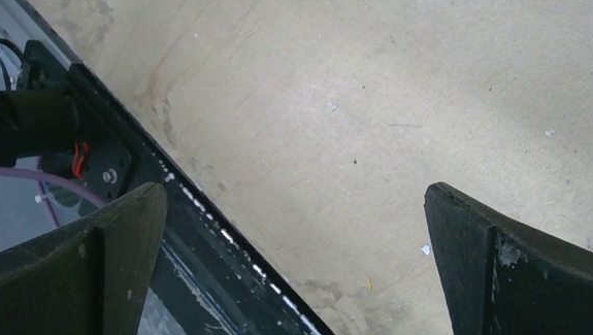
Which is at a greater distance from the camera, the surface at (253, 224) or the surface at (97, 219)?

The surface at (253, 224).

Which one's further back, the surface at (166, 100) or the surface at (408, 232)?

The surface at (166, 100).

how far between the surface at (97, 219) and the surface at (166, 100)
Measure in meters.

0.278 meters.

